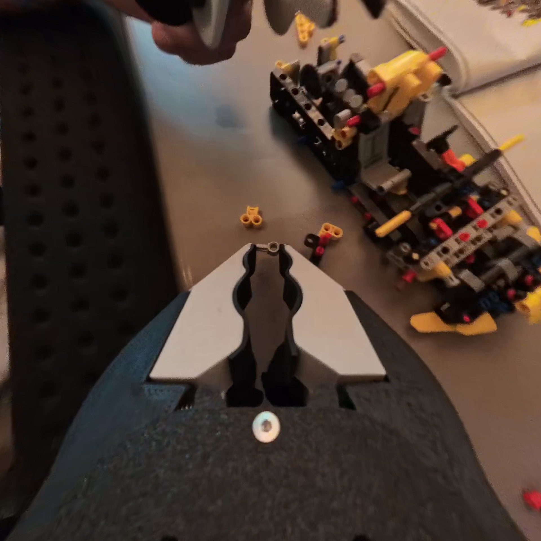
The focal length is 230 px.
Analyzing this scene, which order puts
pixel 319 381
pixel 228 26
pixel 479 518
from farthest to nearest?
1. pixel 228 26
2. pixel 319 381
3. pixel 479 518

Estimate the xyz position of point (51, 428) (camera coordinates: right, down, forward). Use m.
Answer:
(-0.120, 0.087, 0.124)

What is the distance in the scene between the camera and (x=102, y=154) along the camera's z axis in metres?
0.160

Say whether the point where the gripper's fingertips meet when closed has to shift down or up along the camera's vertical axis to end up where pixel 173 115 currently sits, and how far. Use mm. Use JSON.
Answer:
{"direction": "up", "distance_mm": 116}

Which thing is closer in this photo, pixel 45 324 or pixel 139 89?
pixel 45 324

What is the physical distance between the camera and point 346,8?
221 millimetres

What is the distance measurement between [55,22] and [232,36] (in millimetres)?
167

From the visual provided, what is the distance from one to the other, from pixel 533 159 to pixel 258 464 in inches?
11.35

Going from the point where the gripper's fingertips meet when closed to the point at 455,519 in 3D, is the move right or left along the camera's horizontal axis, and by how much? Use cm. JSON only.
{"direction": "right", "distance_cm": 3.2}

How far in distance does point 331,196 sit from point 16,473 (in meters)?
0.253

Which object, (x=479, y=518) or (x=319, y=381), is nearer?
(x=479, y=518)

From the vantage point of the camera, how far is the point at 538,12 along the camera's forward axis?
19.9 cm

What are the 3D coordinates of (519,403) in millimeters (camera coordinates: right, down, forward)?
(165, 88, 151)

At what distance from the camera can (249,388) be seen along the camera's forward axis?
0.489 feet

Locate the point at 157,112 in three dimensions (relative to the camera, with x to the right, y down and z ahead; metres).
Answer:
(-0.096, -0.134, 0.193)

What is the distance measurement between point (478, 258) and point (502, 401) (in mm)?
97

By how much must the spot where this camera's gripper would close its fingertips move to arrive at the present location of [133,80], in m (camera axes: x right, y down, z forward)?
(-0.115, -0.146, 0.040)

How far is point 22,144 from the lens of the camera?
16.0 cm

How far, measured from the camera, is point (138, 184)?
0.161 meters

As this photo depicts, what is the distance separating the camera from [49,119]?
6.47 inches

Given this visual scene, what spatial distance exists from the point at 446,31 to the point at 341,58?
89 mm

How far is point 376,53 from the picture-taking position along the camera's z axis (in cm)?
21.0

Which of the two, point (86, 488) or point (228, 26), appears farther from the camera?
point (228, 26)

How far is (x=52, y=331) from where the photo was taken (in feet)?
0.441

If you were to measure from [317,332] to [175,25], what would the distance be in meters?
0.154

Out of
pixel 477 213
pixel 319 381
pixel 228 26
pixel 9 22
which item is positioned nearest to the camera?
pixel 319 381

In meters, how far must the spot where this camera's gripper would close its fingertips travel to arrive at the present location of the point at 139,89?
0.186
